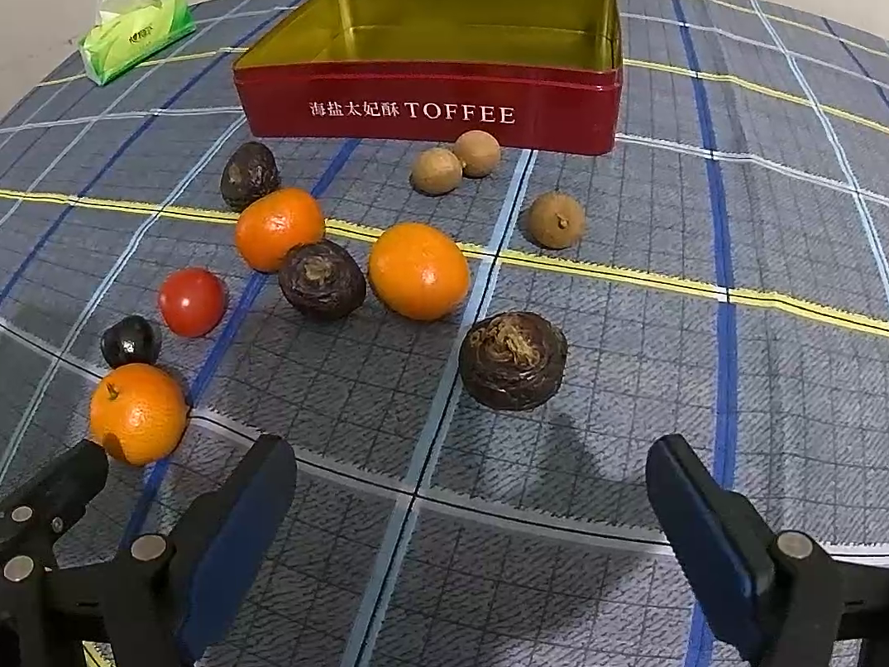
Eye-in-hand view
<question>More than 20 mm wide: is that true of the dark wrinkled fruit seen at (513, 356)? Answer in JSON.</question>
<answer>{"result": true}</answer>
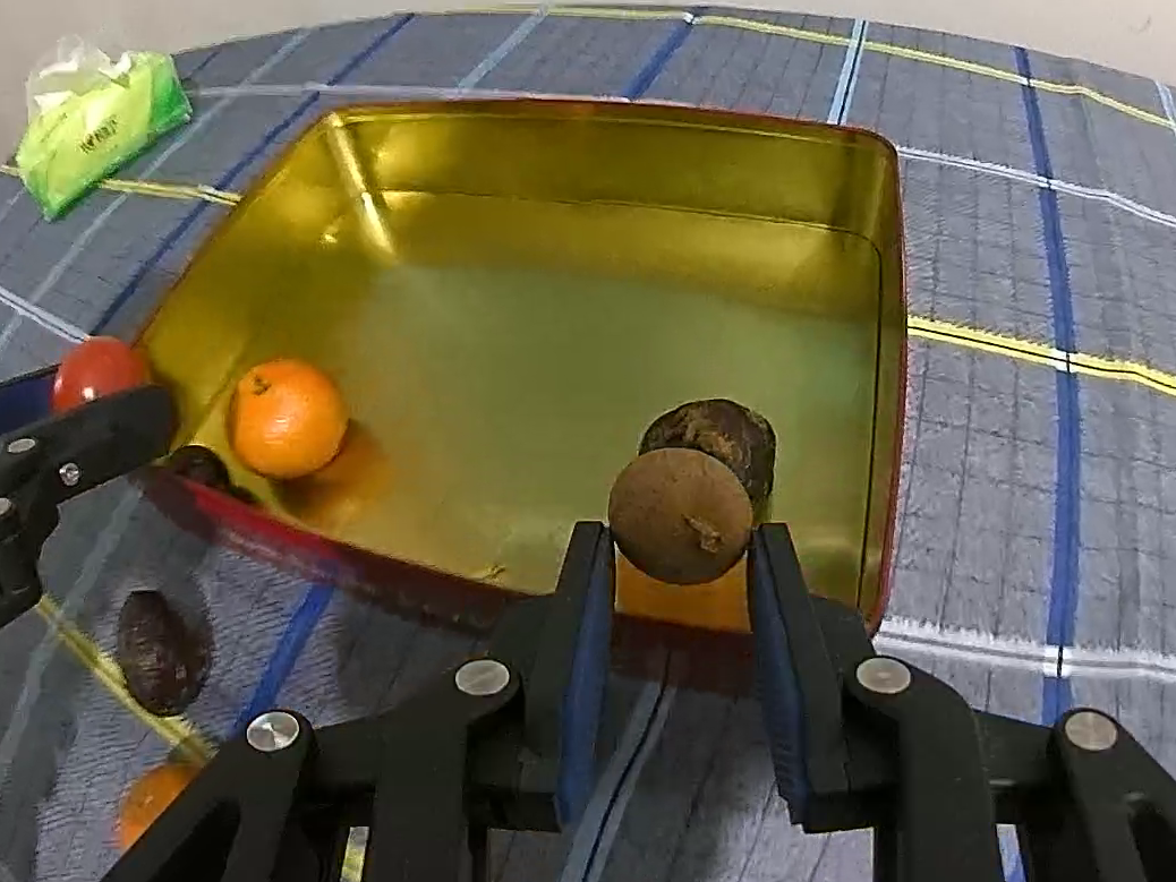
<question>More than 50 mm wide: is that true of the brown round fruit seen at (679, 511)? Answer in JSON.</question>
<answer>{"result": false}</answer>
